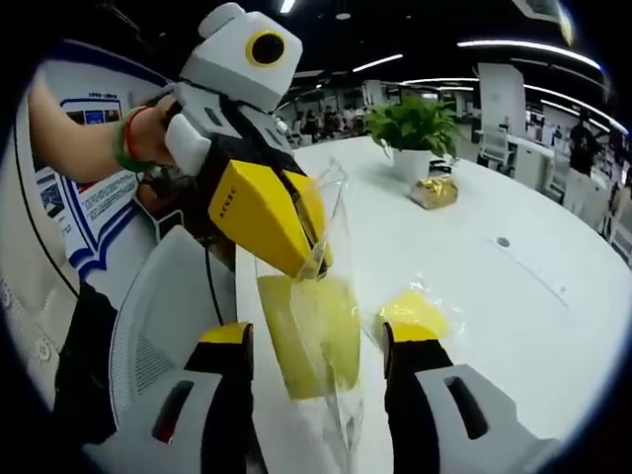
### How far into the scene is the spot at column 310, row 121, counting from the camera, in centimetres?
499.6 centimetres

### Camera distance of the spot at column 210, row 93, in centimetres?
9.8 centimetres

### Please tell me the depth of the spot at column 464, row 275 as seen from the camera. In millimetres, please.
319 millimetres

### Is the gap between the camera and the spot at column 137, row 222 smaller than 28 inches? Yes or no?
No

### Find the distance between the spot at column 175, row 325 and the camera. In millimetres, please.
252 millimetres

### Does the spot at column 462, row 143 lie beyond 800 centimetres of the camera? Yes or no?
No

